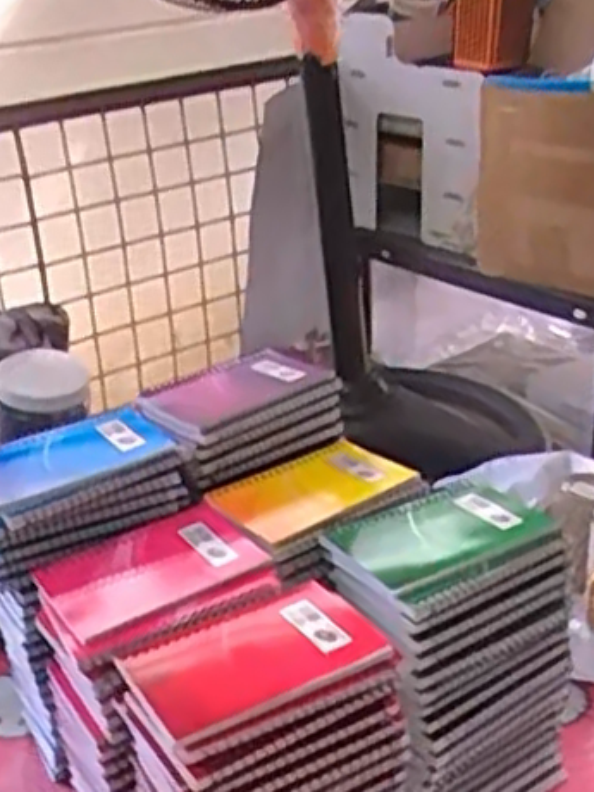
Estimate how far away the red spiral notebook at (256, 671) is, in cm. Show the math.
Opposite edges: (151, 723), (378, 627)
Real span ≈ 13.7 cm
Span in the image = √((378 - 151)² + (723 - 627)²) = 246 px
Focal length ≈ 1040 px
Distance = focal length × real span / span in the image = 1040 × 13.7 / 246 = 57.9 cm
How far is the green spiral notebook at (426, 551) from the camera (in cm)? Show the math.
Opposite edges: (333, 572), (521, 502)
Real span ≈ 13.2 cm
Span in the image = √((521 - 333)² + (572 - 502)²) = 201 px
Distance = focal length × real span / span in the image = 1040 × 13.2 / 201 = 68.3 cm
